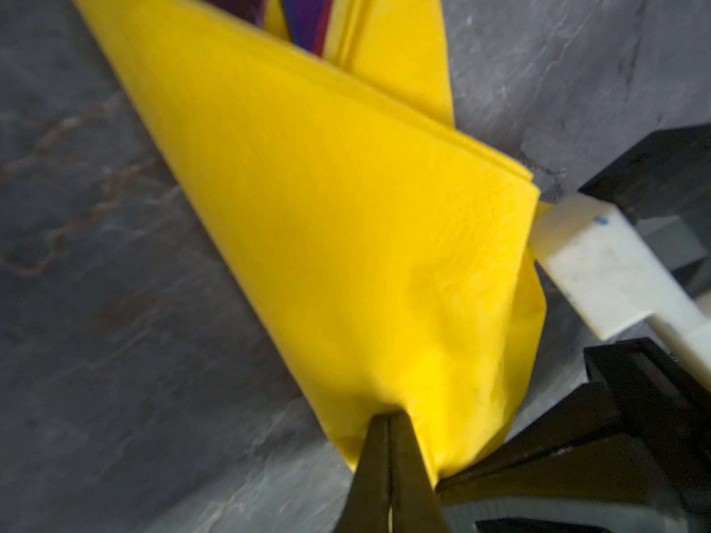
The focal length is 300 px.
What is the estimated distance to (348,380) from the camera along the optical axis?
81 mm

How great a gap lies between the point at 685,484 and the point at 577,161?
0.096m

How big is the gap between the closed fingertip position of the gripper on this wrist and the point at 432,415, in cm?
1.7

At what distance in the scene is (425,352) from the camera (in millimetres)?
84

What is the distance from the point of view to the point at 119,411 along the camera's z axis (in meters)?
0.070

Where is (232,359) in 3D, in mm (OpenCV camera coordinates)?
(-29, 21, 76)

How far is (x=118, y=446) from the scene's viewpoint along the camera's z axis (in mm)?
73

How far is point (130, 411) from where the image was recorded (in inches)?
2.80

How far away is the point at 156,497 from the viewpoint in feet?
0.266

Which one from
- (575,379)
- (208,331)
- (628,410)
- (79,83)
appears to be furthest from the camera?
(575,379)

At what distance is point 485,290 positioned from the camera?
0.253ft

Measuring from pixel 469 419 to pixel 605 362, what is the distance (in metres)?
0.066

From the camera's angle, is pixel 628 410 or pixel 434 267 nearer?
pixel 434 267

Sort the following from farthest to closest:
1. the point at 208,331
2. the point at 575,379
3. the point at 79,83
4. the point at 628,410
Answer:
the point at 575,379, the point at 628,410, the point at 208,331, the point at 79,83

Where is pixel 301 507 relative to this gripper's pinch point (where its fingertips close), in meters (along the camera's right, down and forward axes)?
(-0.026, 0.027, 0.011)

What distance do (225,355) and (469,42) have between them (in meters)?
0.093

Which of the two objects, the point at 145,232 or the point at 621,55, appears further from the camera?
the point at 621,55

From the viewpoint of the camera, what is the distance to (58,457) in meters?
0.069

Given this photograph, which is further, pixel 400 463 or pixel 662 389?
pixel 662 389

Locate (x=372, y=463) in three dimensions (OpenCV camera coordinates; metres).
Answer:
(0.005, 0.044, 0.073)

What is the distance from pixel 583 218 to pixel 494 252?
0.073 feet

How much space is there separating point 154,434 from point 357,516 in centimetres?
5.0

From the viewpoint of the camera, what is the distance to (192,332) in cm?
7.0

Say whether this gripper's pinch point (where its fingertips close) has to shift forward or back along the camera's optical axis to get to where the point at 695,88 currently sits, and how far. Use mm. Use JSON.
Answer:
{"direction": "forward", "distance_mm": 25}

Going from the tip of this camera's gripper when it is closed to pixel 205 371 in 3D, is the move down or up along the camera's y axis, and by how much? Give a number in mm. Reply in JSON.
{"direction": "up", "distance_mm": 27}

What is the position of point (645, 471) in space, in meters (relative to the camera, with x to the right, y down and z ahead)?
(0.082, 0.054, 0.077)
